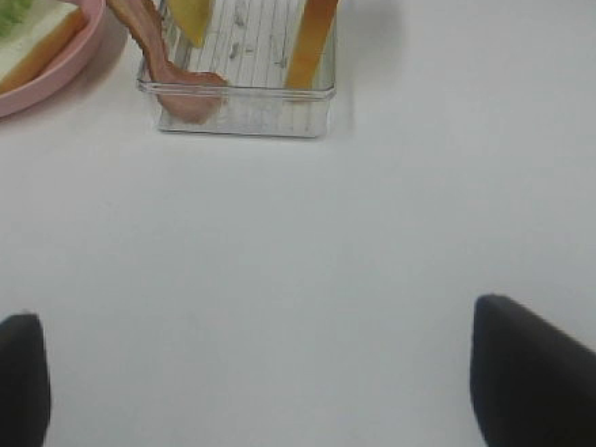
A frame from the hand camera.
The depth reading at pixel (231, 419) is 36 centimeters.
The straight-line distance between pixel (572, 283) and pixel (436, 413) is 12 centimeters.
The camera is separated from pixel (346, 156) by 47 centimeters.
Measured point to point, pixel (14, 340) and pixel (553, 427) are 8 centimeters apart.
